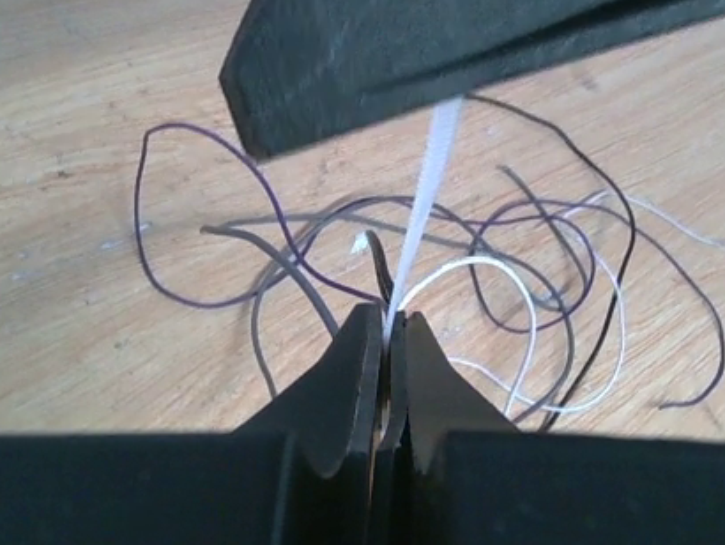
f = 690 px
the point at (618, 264) z distance from camera ... 41.1 centimetres
estimated depth of the point at (593, 243) ... 41.1 centimetres
farther item, the point at (711, 268) vs the point at (704, 492) ... the point at (711, 268)
